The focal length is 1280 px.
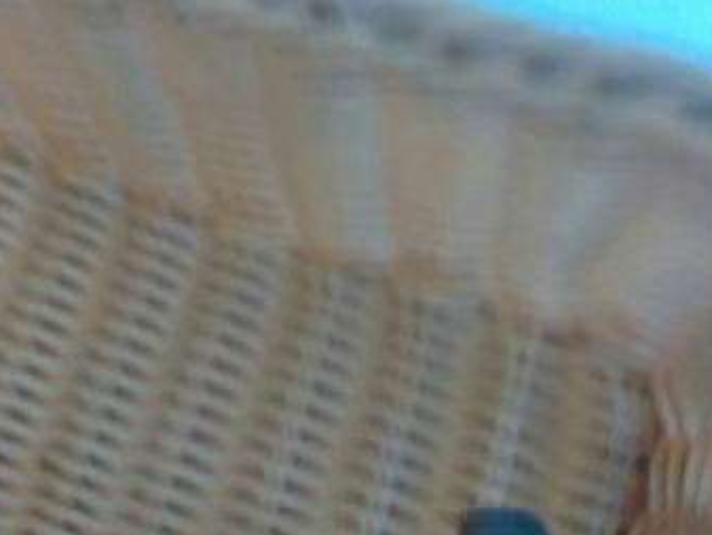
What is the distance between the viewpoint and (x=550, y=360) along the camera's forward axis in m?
0.279

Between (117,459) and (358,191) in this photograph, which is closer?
(358,191)

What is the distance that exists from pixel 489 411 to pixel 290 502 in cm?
4.8

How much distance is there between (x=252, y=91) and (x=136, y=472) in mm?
100

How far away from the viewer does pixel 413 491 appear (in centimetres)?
28.1

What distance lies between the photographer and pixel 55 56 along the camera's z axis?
261 millimetres

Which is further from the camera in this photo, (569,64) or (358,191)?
(358,191)

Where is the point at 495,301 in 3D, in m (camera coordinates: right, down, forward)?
(0.030, 0.007, 0.279)

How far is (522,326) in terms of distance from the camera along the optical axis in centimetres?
27.9

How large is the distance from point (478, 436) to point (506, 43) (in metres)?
0.101

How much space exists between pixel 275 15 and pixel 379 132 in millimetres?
32

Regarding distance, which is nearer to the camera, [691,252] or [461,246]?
[691,252]

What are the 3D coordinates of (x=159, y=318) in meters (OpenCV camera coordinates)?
(-0.046, 0.012, 0.297)

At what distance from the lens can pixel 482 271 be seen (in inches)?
10.71

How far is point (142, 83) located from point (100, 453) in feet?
0.298

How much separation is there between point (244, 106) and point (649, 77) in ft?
0.266

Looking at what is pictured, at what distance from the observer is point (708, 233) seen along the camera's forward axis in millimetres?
221

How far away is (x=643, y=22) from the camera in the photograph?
0.963 ft

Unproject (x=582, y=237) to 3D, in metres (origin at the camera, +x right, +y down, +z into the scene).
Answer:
(0.042, -0.005, 0.244)

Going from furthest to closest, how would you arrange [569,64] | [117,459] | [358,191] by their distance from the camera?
1. [117,459]
2. [358,191]
3. [569,64]

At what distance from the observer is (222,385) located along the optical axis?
0.292 meters

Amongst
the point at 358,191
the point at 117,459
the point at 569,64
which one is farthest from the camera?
the point at 117,459

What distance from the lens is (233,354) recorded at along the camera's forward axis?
0.293 m
